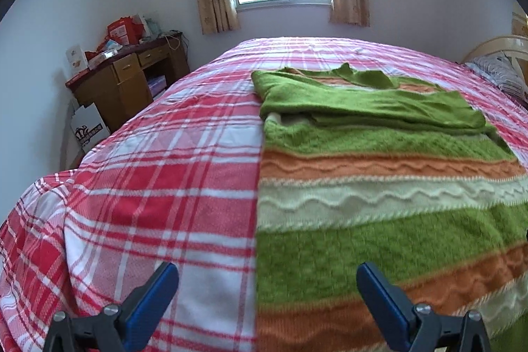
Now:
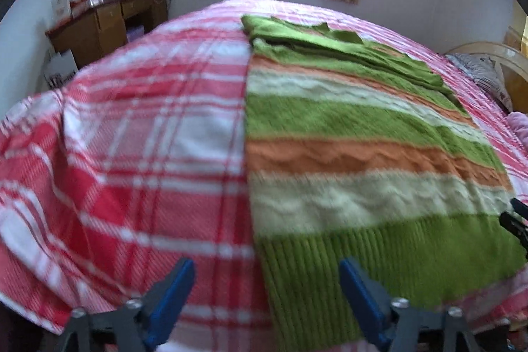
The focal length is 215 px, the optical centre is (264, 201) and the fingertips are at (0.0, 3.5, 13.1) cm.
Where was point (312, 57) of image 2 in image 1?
[338, 132]
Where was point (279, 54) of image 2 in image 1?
[297, 139]
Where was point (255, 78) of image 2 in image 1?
[267, 198]
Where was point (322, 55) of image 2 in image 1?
[350, 124]
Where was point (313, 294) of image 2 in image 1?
out of view
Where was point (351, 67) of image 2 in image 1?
[388, 142]
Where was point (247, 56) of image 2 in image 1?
[258, 149]
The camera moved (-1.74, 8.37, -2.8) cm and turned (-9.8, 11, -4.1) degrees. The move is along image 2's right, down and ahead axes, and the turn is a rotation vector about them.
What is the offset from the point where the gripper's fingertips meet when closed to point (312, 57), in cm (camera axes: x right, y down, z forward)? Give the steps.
Same point in image 1: (338, 132)
Lens distortion: too large to triangulate
Depth ≈ 21.8 cm
Right of the camera ≈ 5.9 cm
Down from the camera ≈ -17.9 cm
From the fingertips = (right, down, depth) - fingertips = (5.9, -17.9, 21.8) - (0.0, 3.5, 13.1) = (5.9, -21.4, 8.7) cm
Between the fingers? no
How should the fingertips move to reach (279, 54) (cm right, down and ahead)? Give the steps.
Same point in image 1: (297, 139)
Lens distortion: too large to triangulate
Depth ≈ 20.7 cm
Right of the camera ≈ 1.7 cm
Down from the camera ≈ -17.1 cm
From the fingertips = (right, down, depth) - fingertips = (1.7, -17.1, 20.7) - (0.0, 3.5, 13.1) = (1.7, -20.6, 7.6) cm
Between the fingers? no
